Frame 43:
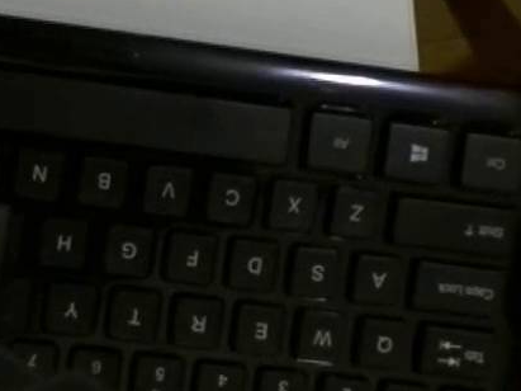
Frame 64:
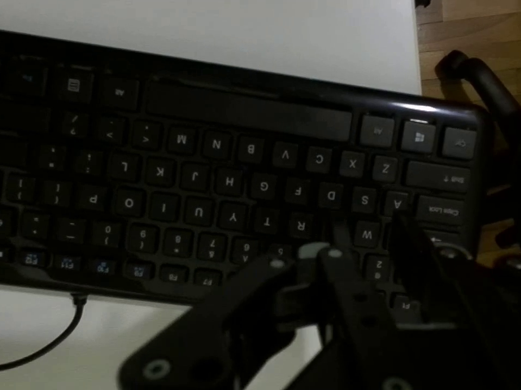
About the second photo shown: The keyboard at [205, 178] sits 0.22 meters from the camera.
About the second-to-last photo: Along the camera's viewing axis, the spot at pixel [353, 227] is 0.29 meters out.
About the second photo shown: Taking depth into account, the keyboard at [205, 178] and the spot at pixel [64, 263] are 0.09 meters apart.
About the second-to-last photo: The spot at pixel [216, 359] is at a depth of 0.28 meters.
